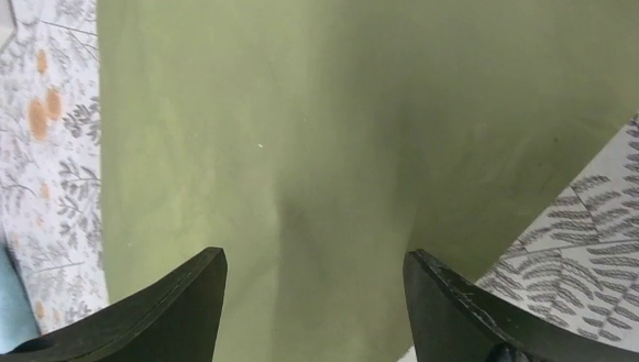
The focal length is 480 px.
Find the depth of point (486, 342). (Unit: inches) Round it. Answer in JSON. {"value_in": 3}
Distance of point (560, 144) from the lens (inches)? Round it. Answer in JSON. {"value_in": 6}
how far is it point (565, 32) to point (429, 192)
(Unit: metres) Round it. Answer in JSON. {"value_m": 0.07}
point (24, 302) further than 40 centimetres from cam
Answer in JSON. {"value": true}
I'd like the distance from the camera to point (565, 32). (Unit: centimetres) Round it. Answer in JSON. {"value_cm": 15}
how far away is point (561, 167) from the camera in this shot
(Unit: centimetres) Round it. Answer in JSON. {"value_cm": 16}
